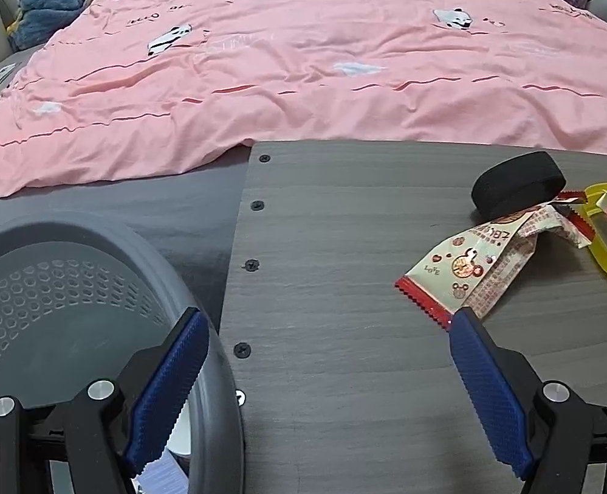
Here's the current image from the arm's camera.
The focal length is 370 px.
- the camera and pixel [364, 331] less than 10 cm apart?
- Nope
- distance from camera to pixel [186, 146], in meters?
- Approximately 0.435 m
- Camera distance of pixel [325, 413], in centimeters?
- Approximately 15.5 cm
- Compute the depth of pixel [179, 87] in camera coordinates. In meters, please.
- Approximately 0.498 m
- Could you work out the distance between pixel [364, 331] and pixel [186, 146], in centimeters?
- Approximately 35.2 cm
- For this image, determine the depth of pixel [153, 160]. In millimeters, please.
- Approximately 439 mm
